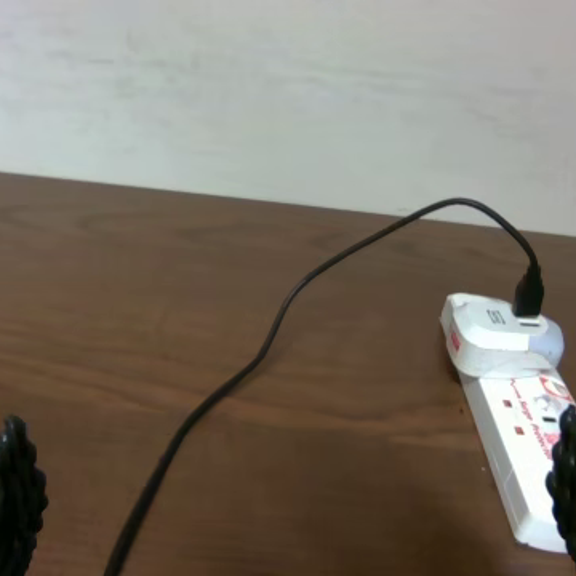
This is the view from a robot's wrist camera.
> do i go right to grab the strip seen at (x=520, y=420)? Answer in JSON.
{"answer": true}
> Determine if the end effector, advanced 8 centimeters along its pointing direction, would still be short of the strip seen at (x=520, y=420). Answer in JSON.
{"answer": true}
